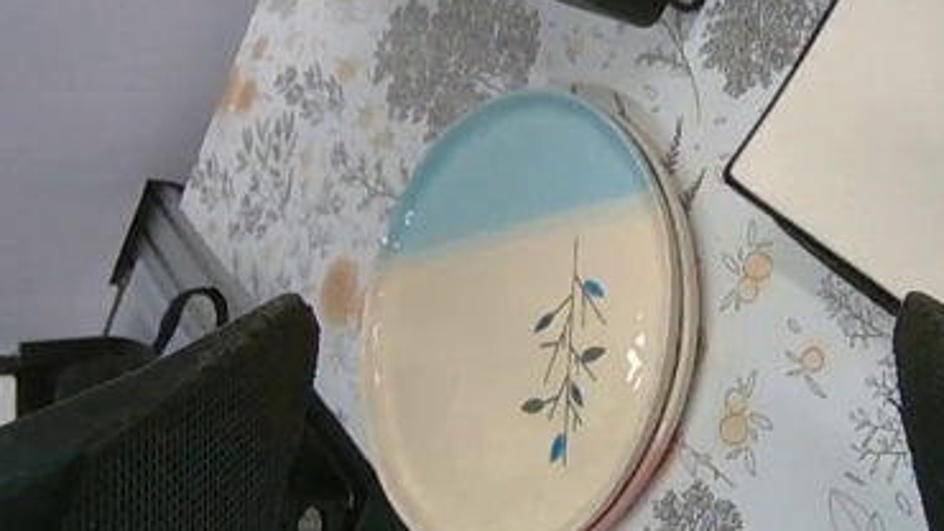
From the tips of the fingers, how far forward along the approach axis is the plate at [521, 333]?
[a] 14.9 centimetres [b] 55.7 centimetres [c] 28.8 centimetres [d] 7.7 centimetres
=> a
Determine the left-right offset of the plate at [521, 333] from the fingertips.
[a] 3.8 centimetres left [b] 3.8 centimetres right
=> a
